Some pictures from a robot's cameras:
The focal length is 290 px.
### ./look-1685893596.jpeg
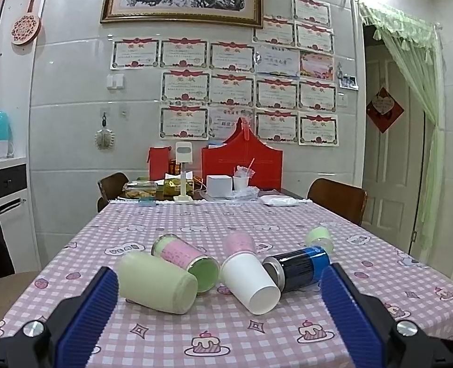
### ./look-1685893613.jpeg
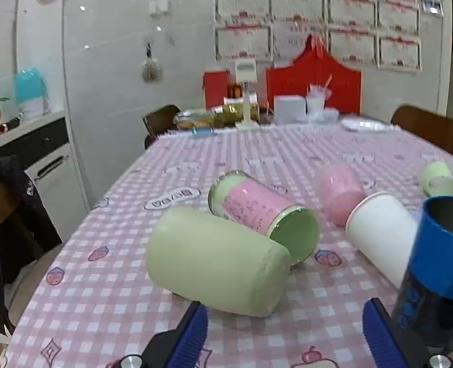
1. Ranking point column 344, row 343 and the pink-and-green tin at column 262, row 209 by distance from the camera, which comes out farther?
the pink-and-green tin at column 262, row 209
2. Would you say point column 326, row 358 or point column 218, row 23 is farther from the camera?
point column 218, row 23
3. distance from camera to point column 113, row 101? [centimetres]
approximately 140.6 centimeters
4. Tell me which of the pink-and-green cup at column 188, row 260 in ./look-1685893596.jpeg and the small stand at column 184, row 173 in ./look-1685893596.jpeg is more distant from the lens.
the small stand
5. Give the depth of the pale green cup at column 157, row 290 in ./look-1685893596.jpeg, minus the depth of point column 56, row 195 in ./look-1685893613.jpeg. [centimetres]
-93.6 centimeters
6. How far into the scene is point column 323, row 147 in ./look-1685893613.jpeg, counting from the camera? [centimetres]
approximately 68.3 centimeters
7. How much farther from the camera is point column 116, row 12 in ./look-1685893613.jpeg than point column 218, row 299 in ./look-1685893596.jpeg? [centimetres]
79.8 centimeters
